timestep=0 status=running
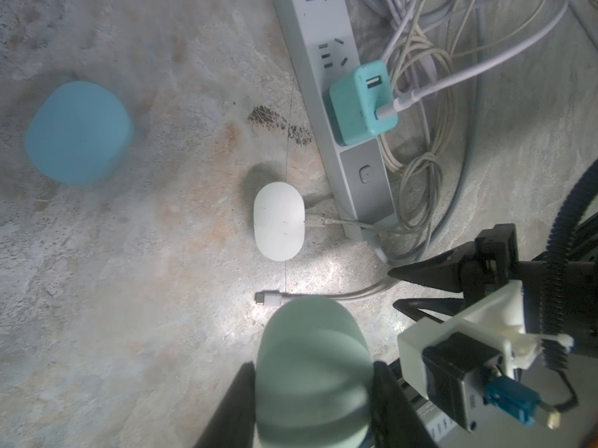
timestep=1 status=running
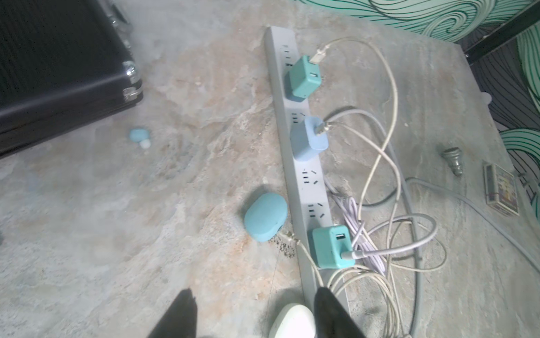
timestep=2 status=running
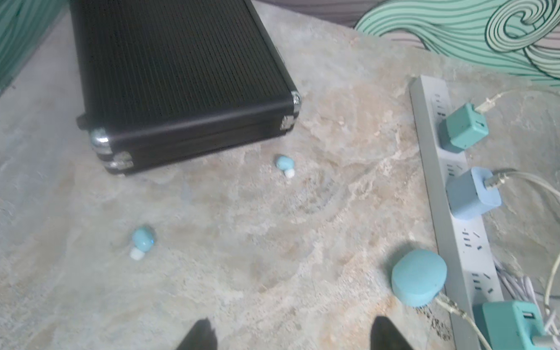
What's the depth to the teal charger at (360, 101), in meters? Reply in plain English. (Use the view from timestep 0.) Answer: The camera is separated from the teal charger at (360, 101) by 0.159 meters.
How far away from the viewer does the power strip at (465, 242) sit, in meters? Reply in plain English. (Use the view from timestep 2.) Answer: The scene depth at the power strip at (465, 242) is 0.307 meters.
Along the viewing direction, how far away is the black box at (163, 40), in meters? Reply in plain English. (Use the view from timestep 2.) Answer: Seen from the camera, the black box at (163, 40) lies at a depth of 0.320 meters.
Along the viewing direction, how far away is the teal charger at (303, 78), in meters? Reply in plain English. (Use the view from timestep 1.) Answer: Seen from the camera, the teal charger at (303, 78) lies at a depth of 0.309 meters.
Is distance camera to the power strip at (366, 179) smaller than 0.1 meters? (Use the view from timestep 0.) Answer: no
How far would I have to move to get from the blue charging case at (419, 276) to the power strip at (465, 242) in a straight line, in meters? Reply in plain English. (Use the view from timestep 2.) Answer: A straight line from the blue charging case at (419, 276) to the power strip at (465, 242) would be 0.078 meters long.
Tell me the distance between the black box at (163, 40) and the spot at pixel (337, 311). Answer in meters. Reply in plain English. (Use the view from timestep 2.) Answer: A straight line from the black box at (163, 40) to the spot at pixel (337, 311) would be 0.328 meters long.
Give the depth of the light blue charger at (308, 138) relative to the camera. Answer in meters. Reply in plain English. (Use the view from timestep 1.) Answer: The depth of the light blue charger at (308, 138) is 0.286 meters.
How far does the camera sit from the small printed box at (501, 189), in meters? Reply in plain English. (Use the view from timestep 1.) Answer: The estimated depth of the small printed box at (501, 189) from the camera is 0.501 meters.
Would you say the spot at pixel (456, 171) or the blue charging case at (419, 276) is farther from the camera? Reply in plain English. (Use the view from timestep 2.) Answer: Between the spot at pixel (456, 171) and the blue charging case at (419, 276), the greater distance from the camera belongs to the spot at pixel (456, 171).
